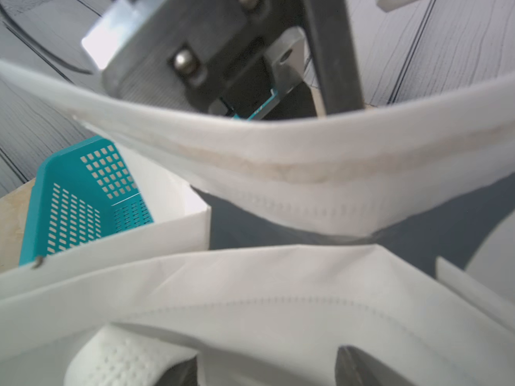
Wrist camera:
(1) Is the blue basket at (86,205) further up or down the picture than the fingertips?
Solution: up
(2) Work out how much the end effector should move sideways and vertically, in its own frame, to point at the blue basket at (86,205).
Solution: left 26.0 cm / down 8.1 cm
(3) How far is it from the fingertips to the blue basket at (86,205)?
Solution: 38.7 cm
